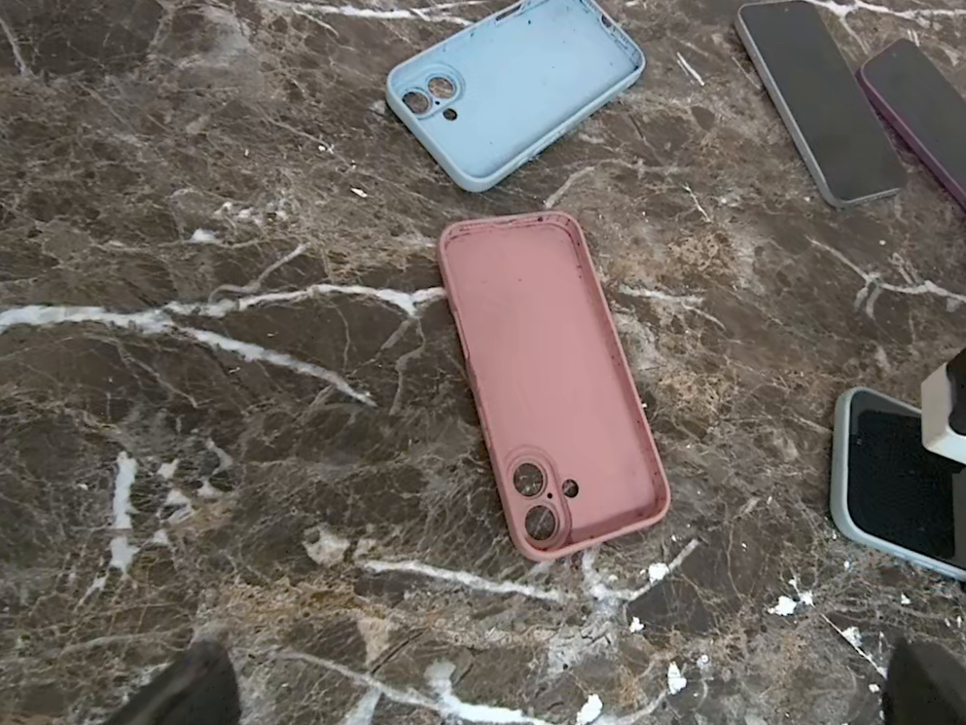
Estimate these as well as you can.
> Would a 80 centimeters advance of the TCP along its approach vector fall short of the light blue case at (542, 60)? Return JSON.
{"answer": false}
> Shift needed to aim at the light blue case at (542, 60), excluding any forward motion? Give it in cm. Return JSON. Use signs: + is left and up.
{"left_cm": 0.7, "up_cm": 4.1}
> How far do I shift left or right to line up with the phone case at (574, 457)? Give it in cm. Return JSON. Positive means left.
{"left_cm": -0.8}
